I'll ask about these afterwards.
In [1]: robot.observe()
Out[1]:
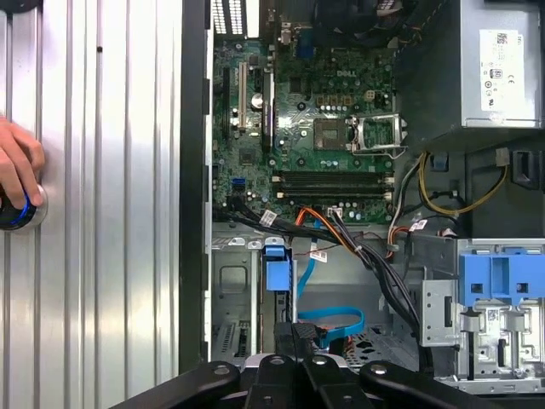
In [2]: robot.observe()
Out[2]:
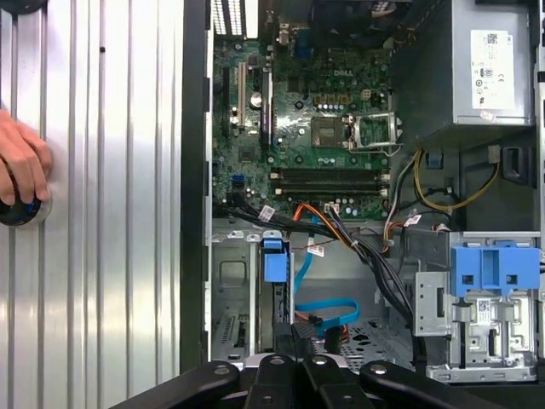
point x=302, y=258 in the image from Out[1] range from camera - 41.1 cm
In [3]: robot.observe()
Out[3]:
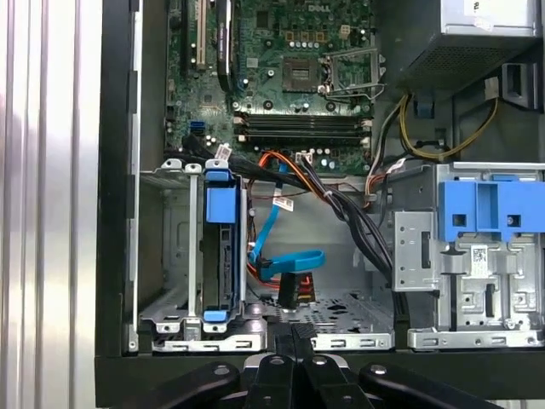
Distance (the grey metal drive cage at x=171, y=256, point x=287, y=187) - 16.4 cm
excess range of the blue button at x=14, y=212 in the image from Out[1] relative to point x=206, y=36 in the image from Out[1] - 11.9 cm
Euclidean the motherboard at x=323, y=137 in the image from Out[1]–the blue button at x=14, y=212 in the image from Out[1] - 40.2 cm
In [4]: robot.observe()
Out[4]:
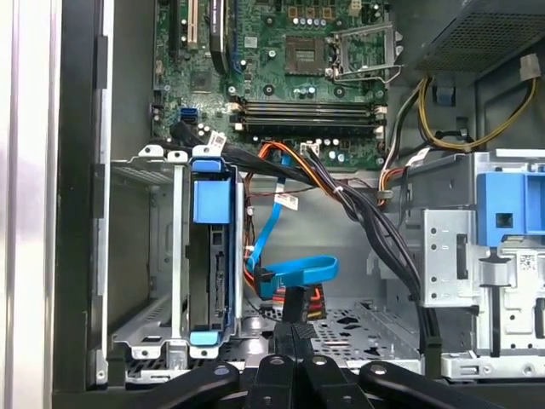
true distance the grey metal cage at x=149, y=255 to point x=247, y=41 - 24.8 cm
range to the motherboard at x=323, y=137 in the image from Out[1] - 45.0 cm
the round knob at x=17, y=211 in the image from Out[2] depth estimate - 42.1 cm
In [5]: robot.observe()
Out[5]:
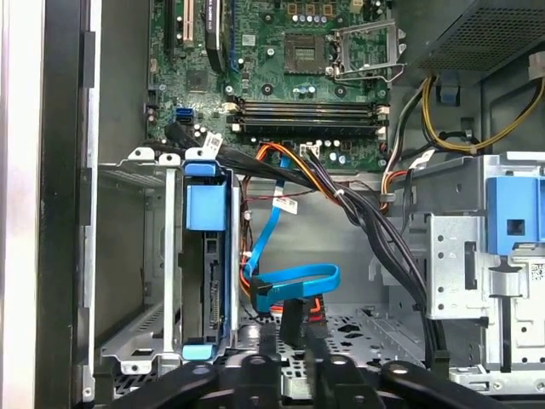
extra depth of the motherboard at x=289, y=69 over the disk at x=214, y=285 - 14.1 cm
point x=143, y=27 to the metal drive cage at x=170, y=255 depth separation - 12.7 cm
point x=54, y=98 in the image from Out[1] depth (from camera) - 45.6 cm
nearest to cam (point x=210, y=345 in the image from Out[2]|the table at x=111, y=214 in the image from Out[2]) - point x=210, y=345 in the image from Out[2]
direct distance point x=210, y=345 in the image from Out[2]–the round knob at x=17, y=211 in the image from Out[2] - 31.5 cm
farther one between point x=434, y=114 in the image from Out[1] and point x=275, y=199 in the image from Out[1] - point x=275, y=199 in the image from Out[1]
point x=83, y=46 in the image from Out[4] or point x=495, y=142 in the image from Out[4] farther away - point x=495, y=142 in the image from Out[4]
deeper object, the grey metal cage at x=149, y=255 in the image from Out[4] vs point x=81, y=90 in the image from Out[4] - the grey metal cage at x=149, y=255 in the image from Out[4]
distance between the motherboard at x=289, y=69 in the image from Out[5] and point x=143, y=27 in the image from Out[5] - 14.8 cm
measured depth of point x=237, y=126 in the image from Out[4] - 32.9 cm
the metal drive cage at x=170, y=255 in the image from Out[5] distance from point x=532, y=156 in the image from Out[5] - 22.0 cm
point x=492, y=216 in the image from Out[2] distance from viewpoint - 40.5 cm
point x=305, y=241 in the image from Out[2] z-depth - 42.0 cm
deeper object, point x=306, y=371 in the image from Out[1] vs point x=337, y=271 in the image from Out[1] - point x=337, y=271 in the image from Out[1]
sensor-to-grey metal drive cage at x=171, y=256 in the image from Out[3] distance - 40.3 cm
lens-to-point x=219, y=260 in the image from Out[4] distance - 21.3 cm
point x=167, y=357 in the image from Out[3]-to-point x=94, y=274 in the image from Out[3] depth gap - 16.8 cm
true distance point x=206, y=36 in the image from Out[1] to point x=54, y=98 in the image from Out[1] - 29.0 cm
